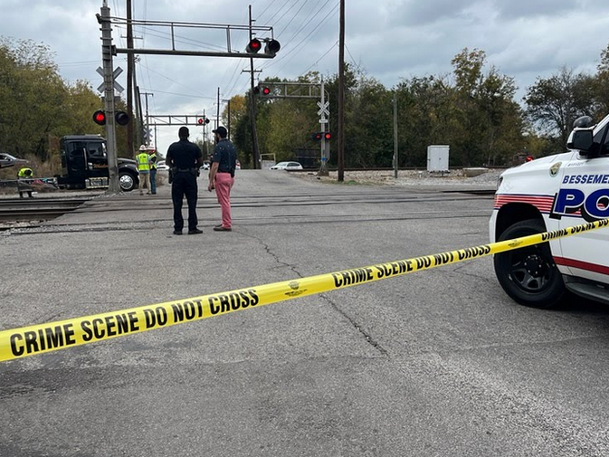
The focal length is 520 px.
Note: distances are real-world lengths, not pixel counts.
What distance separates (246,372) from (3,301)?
3225 millimetres

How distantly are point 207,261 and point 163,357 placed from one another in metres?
3.38

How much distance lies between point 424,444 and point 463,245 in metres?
6.01

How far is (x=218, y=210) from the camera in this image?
14182 mm

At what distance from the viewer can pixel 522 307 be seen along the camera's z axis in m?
5.00

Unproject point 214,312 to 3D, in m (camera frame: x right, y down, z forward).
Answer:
(-0.47, 0.44, 2.75)

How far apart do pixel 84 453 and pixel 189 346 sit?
4.82 feet

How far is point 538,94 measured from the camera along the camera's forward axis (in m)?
51.9

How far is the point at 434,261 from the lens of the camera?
3603mm

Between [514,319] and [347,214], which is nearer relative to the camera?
[514,319]

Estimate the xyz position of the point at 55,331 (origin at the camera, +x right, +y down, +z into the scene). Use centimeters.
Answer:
(-113, 47, 238)

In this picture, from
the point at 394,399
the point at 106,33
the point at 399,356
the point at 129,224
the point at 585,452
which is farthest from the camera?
the point at 106,33

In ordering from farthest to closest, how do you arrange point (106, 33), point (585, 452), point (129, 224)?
point (106, 33) > point (129, 224) > point (585, 452)

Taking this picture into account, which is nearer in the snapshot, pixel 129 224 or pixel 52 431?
pixel 52 431

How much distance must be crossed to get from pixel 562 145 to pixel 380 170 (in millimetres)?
21263

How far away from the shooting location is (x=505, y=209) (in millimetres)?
5180

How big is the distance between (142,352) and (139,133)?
5081cm

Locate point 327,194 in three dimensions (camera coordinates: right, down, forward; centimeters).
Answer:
(89, -134, 2027)

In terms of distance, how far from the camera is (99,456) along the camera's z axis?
8.79ft

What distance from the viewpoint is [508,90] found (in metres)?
53.9

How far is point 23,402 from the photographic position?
3.26m

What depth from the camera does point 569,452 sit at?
2.62m

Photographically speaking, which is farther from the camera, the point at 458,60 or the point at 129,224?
the point at 458,60
